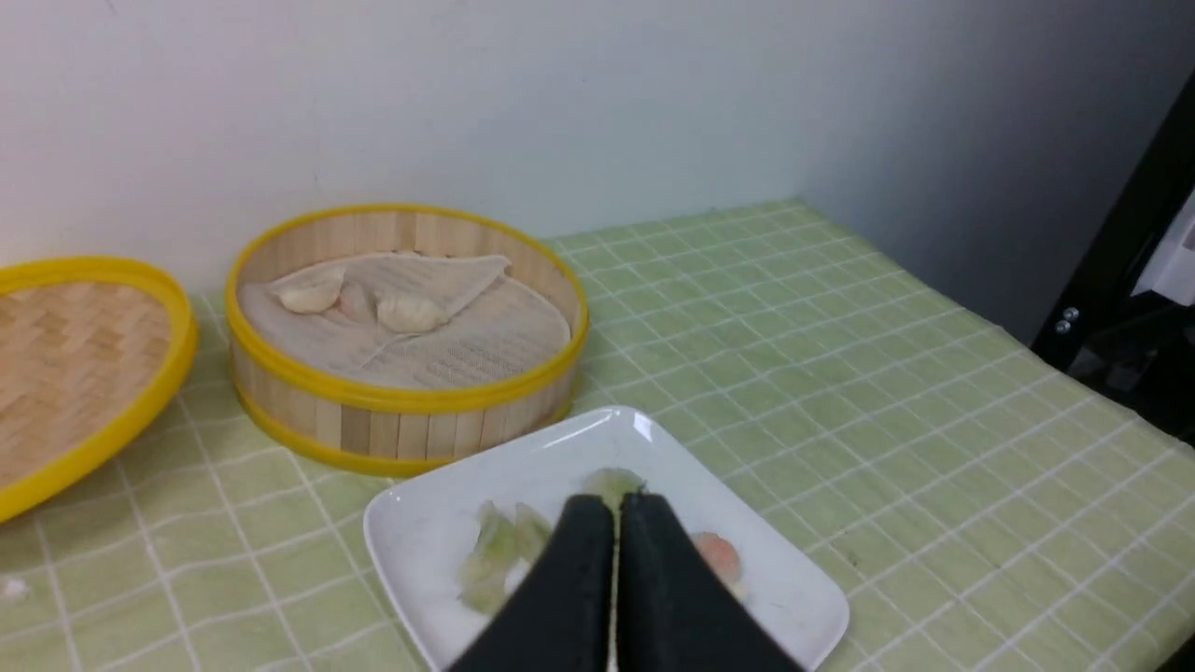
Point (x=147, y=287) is six centimetres above the work surface.
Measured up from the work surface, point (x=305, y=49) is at nineteen centimetres.
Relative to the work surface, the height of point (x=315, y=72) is eighteen centimetres.
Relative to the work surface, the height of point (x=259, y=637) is zero centimetres.
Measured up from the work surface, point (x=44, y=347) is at three centimetres.
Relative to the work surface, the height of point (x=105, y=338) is five centimetres.
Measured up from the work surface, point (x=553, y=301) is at four centimetres.
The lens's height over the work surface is forty-one centimetres.
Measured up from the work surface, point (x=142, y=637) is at zero centimetres.
